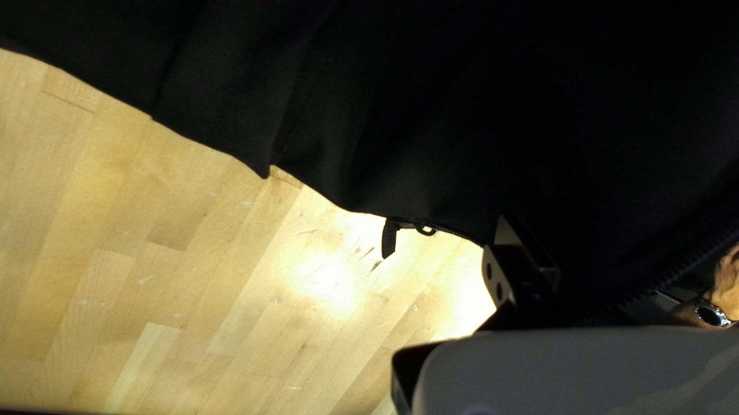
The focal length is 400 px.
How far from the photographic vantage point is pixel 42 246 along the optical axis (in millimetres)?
279

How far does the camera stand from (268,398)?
0.426 m

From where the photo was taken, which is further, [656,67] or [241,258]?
[241,258]

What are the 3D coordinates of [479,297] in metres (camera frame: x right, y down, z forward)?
(0.125, 0.092, 0.451)

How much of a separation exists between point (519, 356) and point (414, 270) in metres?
0.326

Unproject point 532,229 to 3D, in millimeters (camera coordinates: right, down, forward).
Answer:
(61, 5, 150)

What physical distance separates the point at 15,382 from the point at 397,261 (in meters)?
0.330

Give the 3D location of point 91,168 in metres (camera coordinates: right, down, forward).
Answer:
(-0.181, -0.031, 0.265)

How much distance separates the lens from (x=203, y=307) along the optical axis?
1.132ft

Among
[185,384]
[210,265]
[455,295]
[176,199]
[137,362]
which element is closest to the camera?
[176,199]

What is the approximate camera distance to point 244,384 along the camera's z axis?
0.405m

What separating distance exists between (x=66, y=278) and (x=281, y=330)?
0.177 metres

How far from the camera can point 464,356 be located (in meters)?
0.077

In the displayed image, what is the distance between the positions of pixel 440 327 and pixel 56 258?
0.361 meters

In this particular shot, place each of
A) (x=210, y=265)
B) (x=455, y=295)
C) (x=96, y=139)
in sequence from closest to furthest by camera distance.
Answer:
(x=96, y=139) < (x=210, y=265) < (x=455, y=295)

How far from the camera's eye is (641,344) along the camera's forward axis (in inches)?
3.05

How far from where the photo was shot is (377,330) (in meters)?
0.426

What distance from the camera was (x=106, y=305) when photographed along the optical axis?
0.316 metres

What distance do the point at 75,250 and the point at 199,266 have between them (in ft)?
0.274

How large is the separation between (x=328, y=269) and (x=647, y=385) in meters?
0.309

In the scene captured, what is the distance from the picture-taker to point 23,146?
24.7 cm

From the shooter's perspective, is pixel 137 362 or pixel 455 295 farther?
pixel 455 295

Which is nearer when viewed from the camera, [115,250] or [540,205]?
[540,205]
